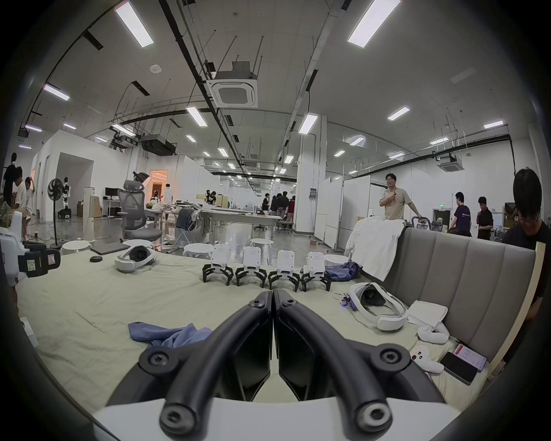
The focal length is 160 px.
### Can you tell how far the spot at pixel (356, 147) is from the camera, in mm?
Relative to the camera, the spot at pixel (356, 147) sits at a depth of 6811 mm.

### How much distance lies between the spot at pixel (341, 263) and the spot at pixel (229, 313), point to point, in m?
The distance from the spot at pixel (341, 263) to the spot at pixel (229, 313) is 1.159 m.

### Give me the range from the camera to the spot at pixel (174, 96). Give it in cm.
The range from the camera to the spot at pixel (174, 96) is 397.0 cm.

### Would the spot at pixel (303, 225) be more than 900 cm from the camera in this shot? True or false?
false

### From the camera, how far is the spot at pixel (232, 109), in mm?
The distance from the camera to the spot at pixel (232, 109) is 5733 mm.

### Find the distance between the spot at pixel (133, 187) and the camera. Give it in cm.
In camera coordinates, the spot at pixel (133, 187) has a depth of 180.7 cm.

